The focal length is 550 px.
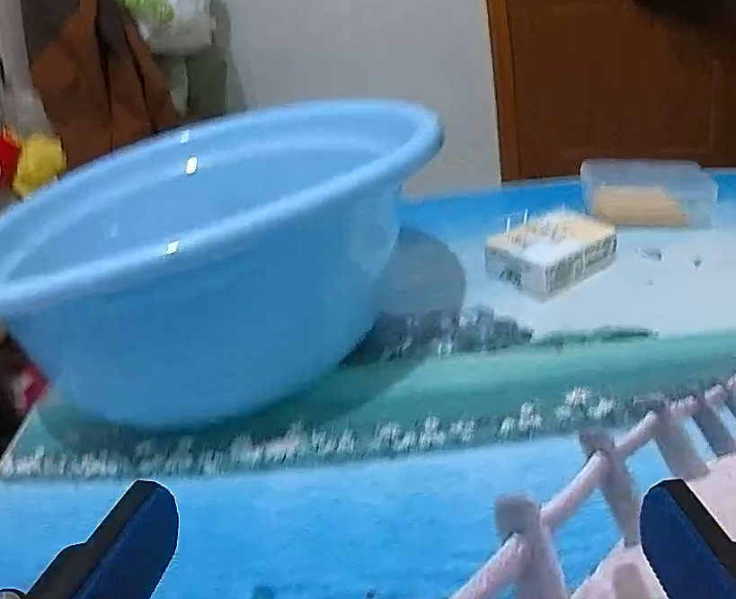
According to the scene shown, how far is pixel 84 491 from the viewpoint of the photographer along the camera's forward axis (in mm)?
204

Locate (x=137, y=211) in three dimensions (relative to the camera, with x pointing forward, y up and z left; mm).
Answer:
(346, 59, 155)

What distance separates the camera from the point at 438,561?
153 mm

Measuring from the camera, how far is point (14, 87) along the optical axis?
0.85m

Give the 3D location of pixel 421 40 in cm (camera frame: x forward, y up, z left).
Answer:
(145.0, 73.9, -14.3)

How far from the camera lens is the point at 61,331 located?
0.567 ft

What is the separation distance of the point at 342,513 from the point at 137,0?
1.13 metres

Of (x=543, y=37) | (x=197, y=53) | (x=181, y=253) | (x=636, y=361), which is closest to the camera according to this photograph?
(x=181, y=253)

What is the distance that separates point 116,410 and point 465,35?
1507mm

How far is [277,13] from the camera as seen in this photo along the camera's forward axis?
142.8 centimetres

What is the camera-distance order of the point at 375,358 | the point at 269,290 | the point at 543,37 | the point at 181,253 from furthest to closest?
1. the point at 543,37
2. the point at 375,358
3. the point at 269,290
4. the point at 181,253

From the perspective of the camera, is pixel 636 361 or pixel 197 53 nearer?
pixel 636 361

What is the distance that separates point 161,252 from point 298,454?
0.10 m

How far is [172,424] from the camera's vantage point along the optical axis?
0.22m

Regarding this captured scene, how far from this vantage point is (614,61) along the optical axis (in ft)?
4.61

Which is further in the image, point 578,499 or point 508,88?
point 508,88

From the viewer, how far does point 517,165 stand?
160.2 cm

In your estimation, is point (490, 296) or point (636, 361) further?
point (490, 296)

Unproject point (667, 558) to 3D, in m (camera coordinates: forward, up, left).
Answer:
(0.088, -0.051, -0.058)

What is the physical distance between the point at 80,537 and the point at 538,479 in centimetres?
17.5

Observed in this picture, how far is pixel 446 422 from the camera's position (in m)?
0.21

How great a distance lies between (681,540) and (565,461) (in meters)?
0.10

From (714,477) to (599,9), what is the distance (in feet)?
5.17
